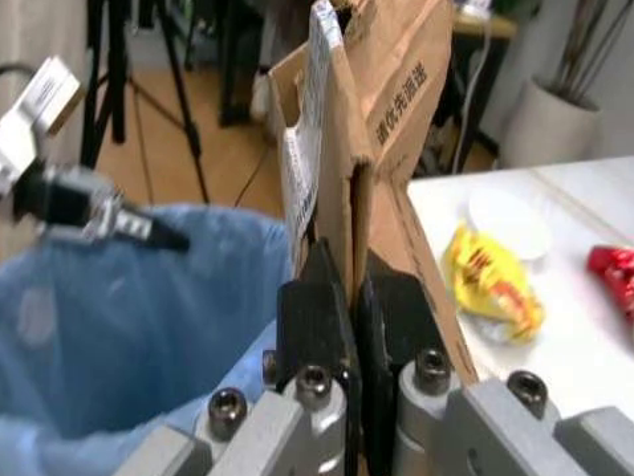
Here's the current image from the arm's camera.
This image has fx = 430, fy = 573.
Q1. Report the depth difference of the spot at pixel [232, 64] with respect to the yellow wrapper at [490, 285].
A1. 164.4 cm

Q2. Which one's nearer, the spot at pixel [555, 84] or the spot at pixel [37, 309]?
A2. the spot at pixel [37, 309]

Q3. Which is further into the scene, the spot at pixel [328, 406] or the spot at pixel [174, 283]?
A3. the spot at pixel [174, 283]

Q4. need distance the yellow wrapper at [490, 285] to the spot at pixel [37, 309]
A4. 37.4 cm

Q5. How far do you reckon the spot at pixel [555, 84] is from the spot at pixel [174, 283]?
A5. 245.8 cm

